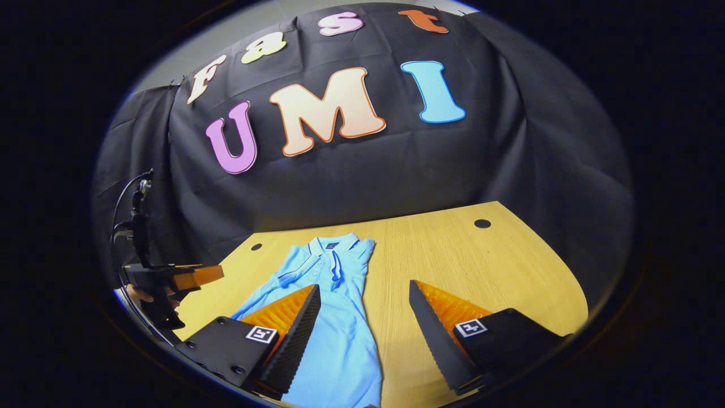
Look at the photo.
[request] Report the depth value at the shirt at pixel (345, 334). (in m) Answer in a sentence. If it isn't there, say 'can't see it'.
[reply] From the lens, the shirt at pixel (345, 334) is about 0.257 m away.
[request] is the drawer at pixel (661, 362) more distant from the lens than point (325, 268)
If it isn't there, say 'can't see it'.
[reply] can't see it
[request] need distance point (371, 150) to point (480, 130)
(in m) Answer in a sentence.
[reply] In the real scene, point (371, 150) and point (480, 130) are separated by 0.400 m, point to point.
